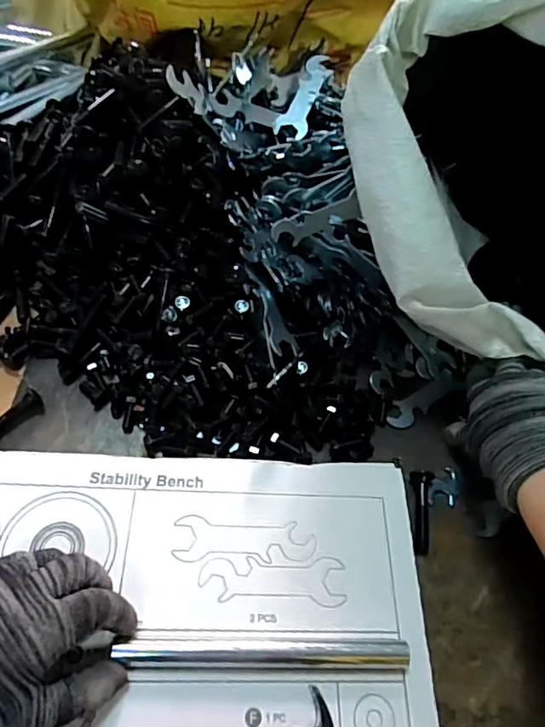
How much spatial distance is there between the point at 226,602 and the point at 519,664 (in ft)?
0.66

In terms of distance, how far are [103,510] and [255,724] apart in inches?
6.26

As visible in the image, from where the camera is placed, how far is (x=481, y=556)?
1.258ft

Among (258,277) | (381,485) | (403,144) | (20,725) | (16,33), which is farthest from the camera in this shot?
(16,33)

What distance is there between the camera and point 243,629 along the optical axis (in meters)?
0.32

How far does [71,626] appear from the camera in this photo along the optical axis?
0.882ft

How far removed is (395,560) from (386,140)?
283 mm

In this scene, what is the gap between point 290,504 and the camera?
0.37 metres

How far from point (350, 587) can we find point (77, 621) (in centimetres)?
16.9

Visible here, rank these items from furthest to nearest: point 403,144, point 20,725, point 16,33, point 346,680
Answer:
point 16,33 → point 403,144 → point 346,680 → point 20,725

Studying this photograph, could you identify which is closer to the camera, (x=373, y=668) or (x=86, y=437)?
(x=373, y=668)

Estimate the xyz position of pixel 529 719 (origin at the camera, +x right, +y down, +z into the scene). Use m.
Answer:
(0.163, 0.226, 0.330)

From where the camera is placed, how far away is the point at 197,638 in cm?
31.6

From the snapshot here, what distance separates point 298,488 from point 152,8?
45.4 cm

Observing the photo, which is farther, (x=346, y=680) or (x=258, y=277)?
(x=258, y=277)

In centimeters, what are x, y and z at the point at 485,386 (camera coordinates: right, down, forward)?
(15.9, 1.7, 38.9)

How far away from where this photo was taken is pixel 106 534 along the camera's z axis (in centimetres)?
34.3

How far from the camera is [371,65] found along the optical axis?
342mm

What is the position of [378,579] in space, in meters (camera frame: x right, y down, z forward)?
(0.070, 0.143, 0.346)

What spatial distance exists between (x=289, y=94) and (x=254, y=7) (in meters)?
0.09

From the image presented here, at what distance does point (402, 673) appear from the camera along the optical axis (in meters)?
0.32

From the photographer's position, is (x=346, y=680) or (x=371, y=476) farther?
(x=371, y=476)

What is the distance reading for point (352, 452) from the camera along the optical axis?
1.344 ft
